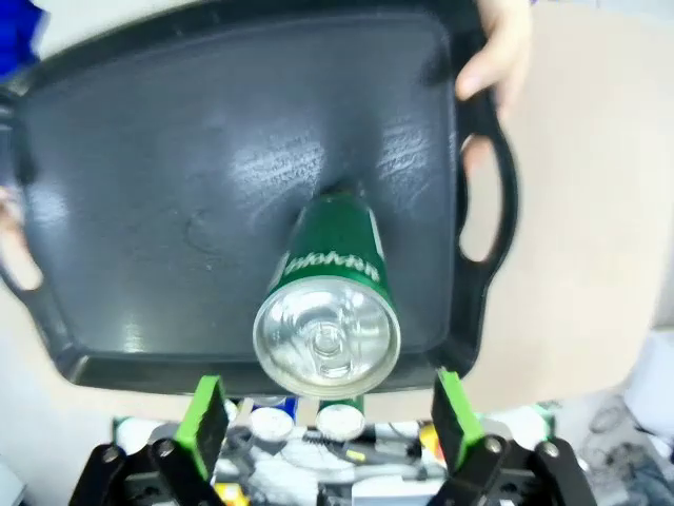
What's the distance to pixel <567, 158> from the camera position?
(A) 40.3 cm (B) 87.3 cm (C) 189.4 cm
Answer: (A) 40.3 cm
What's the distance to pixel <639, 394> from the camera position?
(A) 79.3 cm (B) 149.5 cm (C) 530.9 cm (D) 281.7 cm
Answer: (B) 149.5 cm
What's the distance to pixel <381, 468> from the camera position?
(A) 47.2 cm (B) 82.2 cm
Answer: (B) 82.2 cm
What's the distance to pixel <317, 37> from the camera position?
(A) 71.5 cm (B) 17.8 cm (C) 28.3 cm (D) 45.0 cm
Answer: (C) 28.3 cm
